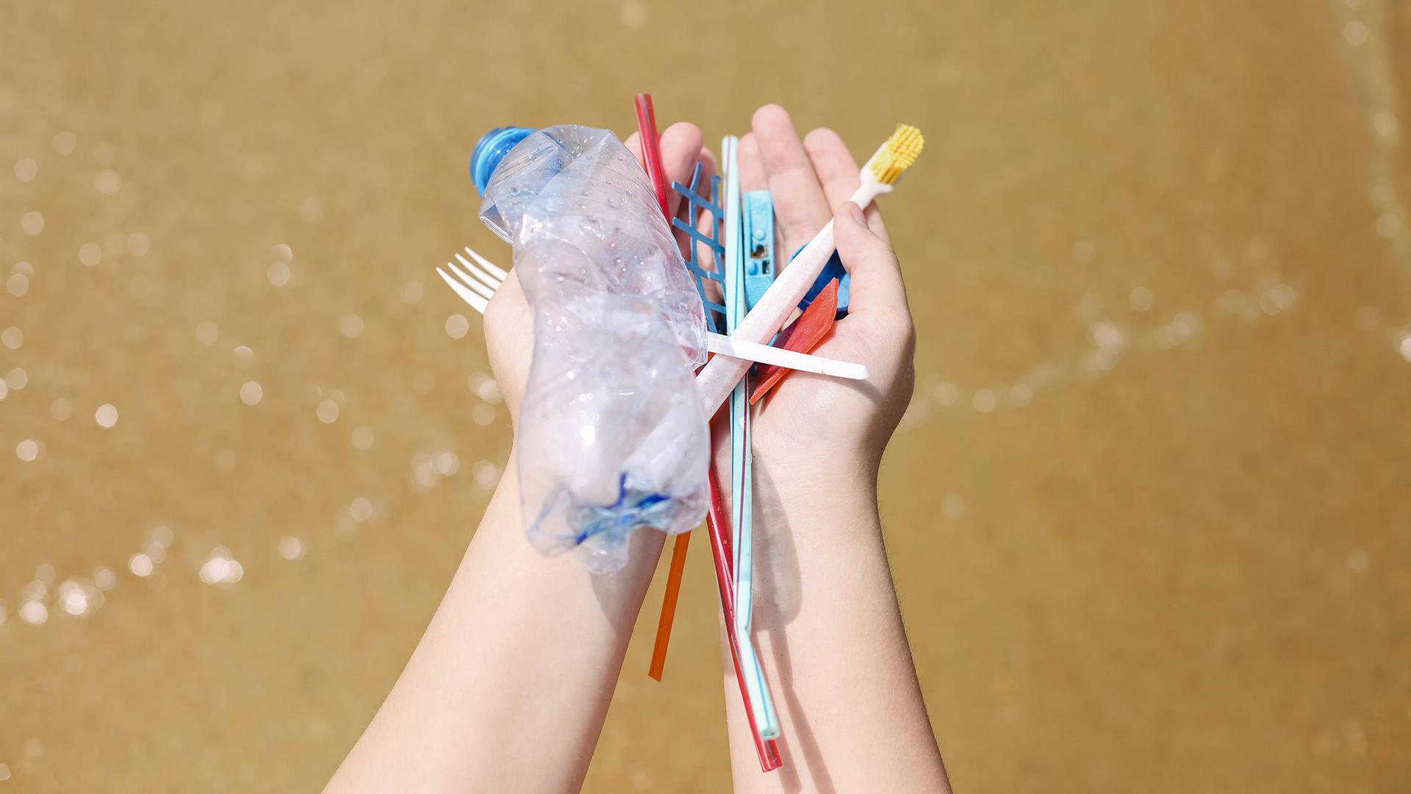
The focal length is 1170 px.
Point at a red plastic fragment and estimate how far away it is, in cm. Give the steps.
Location: (802, 337)
Edge pixels: (749, 403), (837, 280)
Span in the image = √((837 − 749)² + (403 − 280)²) = 151 px
Actual span ≈ 5.3 cm
Depth = focal length × actual span / span in the image = 1170 × 5.3 / 151 = 41.1 cm
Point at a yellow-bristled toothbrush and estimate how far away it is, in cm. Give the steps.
Location: (806, 269)
Edge pixels: (702, 404), (916, 130)
Span in the image = √((916 − 702)² + (404 − 130)²) = 348 px
Actual span ≈ 12.7 cm
Depth = focal length × actual span / span in the image = 1170 × 12.7 / 348 = 42.7 cm
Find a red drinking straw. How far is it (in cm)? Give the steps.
Location: (713, 517)
Edge pixels: (639, 93), (763, 766)
Span in the image = √((763 − 639)² + (766 − 93)²) = 684 px
Actual span ≈ 23.3 cm
Depth = focal length × actual span / span in the image = 1170 × 23.3 / 684 = 39.9 cm
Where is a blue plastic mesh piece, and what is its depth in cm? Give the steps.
Location: (705, 240)
Edge pixels: (696, 164), (716, 332)
Span in the image = √((716 − 696)² + (332 − 164)²) = 169 px
Actual span ≈ 6.7 cm
Depth = focal length × actual span / span in the image = 1170 × 6.7 / 169 = 46.4 cm
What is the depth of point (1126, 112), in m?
0.653
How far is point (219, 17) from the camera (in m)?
0.653
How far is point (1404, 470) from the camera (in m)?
0.601
